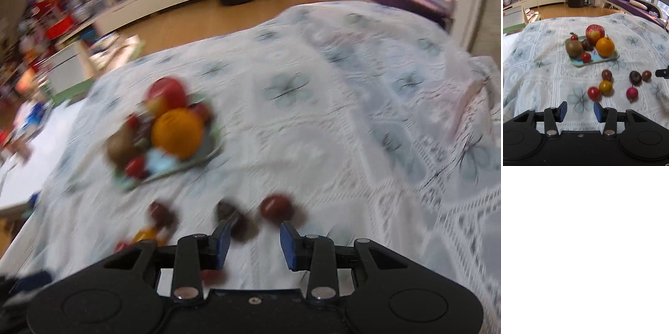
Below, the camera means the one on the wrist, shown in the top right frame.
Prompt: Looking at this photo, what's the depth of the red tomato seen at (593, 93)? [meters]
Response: 0.247

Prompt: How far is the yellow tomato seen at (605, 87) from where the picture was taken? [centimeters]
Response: 25.0

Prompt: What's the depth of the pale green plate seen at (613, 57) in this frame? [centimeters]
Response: 34.3

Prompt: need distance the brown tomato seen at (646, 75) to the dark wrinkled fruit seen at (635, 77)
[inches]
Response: 1.9

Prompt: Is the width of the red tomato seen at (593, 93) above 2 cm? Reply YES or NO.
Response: YES

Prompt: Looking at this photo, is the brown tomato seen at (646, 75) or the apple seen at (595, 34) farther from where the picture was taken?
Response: apple

